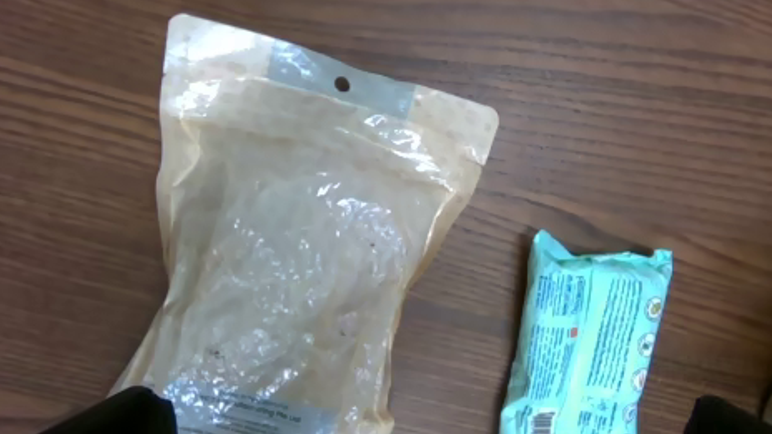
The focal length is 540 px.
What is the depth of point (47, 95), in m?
0.26
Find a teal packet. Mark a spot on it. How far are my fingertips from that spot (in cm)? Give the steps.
Where the fingertips would meet: pixel (416, 420), depth: about 9.5 cm
Teal packet: pixel (586, 351), depth: about 28.1 cm
Forward = object depth - fingertip depth = 28.1 - 9.5 = 18.6 cm
Right of the fingertips: about 8.6 cm
Down from the fingertips: about 3.0 cm
Total distance = sqrt(forward^2 + right^2 + down^2) = sqrt(18.6^2 + 8.6^2 + 3.0^2) = 20.7 cm
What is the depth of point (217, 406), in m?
0.25
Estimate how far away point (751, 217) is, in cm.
31.4
